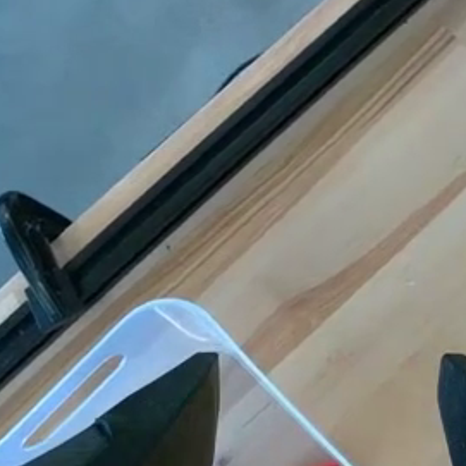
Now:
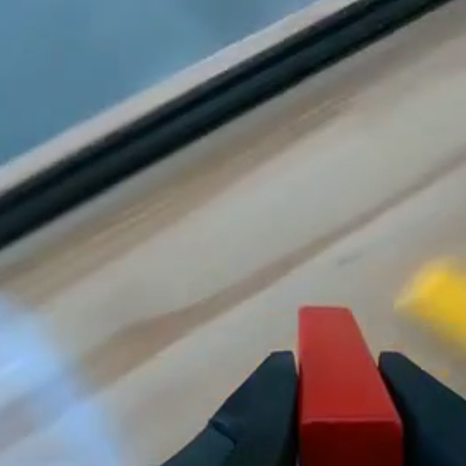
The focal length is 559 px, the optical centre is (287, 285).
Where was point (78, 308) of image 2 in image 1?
[232, 296]
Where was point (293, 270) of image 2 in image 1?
[434, 219]
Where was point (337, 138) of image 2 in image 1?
[451, 73]
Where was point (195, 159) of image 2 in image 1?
[310, 126]
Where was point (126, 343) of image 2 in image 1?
[286, 321]
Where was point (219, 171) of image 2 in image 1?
[337, 133]
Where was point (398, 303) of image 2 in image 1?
out of view
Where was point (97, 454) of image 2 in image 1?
[283, 432]
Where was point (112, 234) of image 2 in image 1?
[247, 218]
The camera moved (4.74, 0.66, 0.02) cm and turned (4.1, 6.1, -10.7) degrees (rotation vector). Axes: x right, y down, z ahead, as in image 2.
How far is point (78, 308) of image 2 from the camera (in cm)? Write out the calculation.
Match in image 1: (232, 296)
Lens distortion: small
Corrected for the turn = (232, 296) rotated by (-4.1, -6.1, 10.7) degrees = (166, 320)
Parallax in x = 166 - 78 = 88 px
Pixels from centre = 166 - 287 = -121 px
Depth = (focal length * move right - pixels from centre * move ahead) / parallax = (559 * 4.74 - (-121) * 0.02) / 88 = (2649.66 - (-2.42)) / 88 = 2652.08 / 88 = 30.1 cm
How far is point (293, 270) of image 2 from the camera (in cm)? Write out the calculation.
Match in image 1: (434, 219)
Lens distortion: small
Corrected for the turn = (434, 219) rotated by (-4.1, -6.1, 10.7) degrees = (377, 282)
Parallax in x = 377 - 293 = 84 px
Pixels from centre = 377 - 287 = 90 px
Depth = (focal length * move right - pixels from centre * move ahead) / parallax = (559 * 4.74 - 90 * 0.02) / 84 = (2649.66 - 1.8) / 84 = 2647.86 / 84 = 31.5 cm
